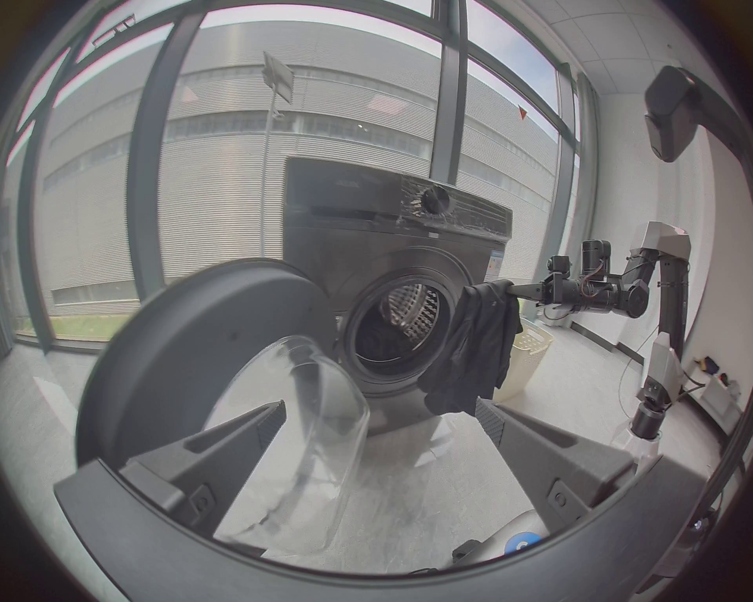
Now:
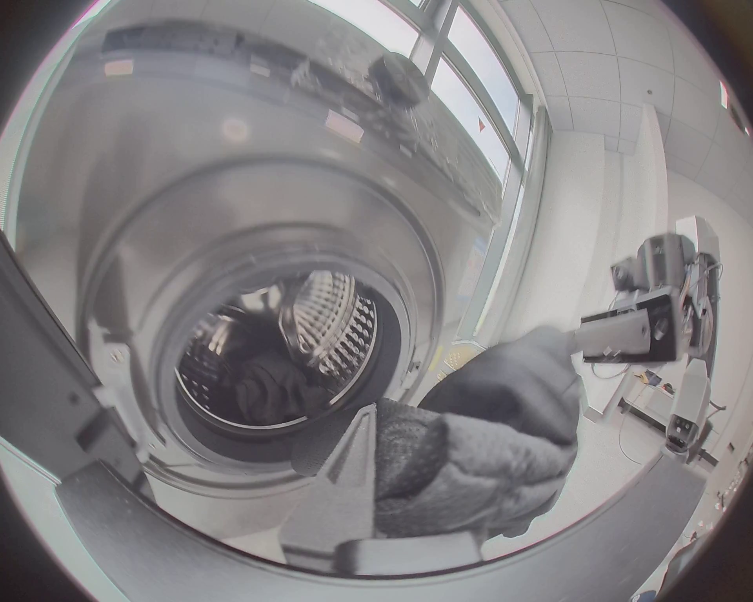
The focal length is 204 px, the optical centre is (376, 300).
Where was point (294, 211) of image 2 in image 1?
[401, 266]
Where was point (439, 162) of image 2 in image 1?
[459, 227]
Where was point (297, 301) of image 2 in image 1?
[390, 297]
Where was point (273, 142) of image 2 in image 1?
[393, 246]
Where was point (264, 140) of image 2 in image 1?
[390, 246]
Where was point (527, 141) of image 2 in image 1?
[573, 110]
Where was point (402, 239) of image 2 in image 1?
[444, 265]
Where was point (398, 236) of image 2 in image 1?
[442, 264]
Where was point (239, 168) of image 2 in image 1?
[384, 257]
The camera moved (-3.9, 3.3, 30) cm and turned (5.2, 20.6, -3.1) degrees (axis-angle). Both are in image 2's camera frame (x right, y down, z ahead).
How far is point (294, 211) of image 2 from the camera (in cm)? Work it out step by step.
Same point in image 1: (401, 266)
Lens distortion: too large to triangulate
Depth ≈ 14.3 cm
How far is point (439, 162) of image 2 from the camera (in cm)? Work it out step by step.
Same point in image 1: (459, 227)
Lens distortion: too large to triangulate
Depth ≈ 19.3 cm
